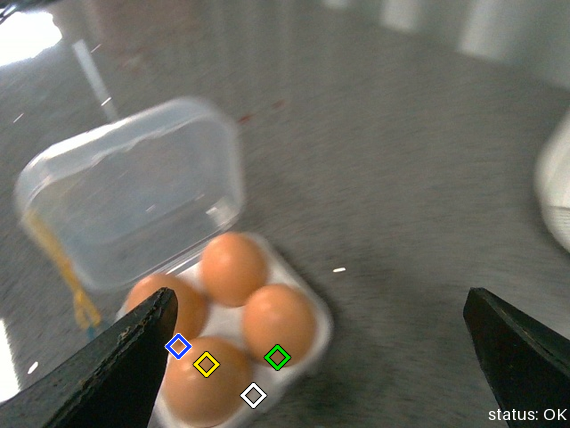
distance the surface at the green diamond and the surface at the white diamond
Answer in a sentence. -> The distance is about 2.3 cm.
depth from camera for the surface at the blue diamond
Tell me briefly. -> 18.7 cm.
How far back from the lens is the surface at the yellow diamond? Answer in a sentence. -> It's 16.2 cm away.
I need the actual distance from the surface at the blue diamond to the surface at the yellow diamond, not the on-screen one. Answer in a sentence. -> My estimate is 3.3 cm.
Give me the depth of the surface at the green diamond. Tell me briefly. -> Approximately 17.7 cm.
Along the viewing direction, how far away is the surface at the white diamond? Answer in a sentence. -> The camera is 17.6 cm from the surface at the white diamond.
